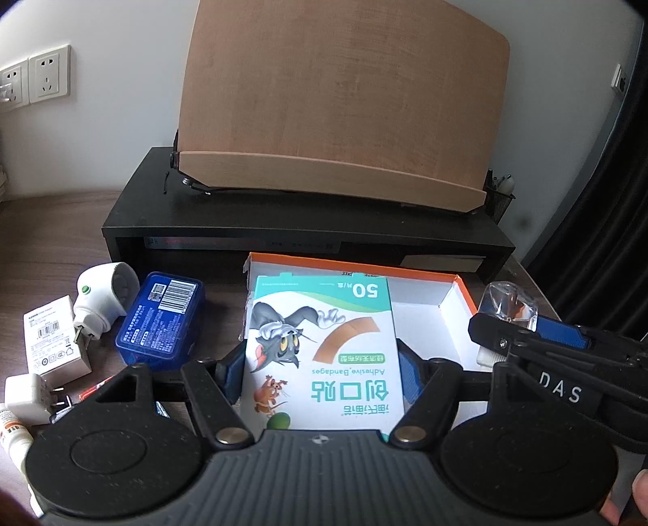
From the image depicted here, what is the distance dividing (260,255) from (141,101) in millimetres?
305

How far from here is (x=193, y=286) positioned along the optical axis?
0.834 feet

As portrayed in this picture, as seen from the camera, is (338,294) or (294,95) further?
(294,95)

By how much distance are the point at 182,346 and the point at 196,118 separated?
0.21 meters

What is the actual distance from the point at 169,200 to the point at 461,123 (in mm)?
354

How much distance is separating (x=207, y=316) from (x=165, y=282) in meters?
0.05

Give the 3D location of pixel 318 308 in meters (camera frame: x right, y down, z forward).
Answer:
(-0.002, 0.015, 0.141)

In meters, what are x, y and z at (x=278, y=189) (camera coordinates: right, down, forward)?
(-0.044, -0.090, 0.299)

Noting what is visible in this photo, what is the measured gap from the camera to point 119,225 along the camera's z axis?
22.4 cm

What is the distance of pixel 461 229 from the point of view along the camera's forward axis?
1.154 feet

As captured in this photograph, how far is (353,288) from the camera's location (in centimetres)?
14.9

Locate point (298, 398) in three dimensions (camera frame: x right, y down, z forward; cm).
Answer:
(-1.0, 4.9, 11.4)

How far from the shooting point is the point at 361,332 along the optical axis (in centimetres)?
13.3

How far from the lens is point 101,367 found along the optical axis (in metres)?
0.20

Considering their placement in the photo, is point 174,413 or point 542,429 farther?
point 174,413

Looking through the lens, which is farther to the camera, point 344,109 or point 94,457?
point 344,109

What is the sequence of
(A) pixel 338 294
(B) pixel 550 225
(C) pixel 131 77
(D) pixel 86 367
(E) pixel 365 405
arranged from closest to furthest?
1. (E) pixel 365 405
2. (A) pixel 338 294
3. (D) pixel 86 367
4. (C) pixel 131 77
5. (B) pixel 550 225

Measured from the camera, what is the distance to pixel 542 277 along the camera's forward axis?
0.72 metres

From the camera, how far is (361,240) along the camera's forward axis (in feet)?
0.98

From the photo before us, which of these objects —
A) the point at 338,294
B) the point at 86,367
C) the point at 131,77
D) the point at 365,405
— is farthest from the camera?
the point at 131,77

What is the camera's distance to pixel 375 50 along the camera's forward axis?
25.4 centimetres

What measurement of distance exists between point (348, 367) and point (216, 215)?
200 millimetres

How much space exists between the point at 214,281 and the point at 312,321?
20.3 centimetres
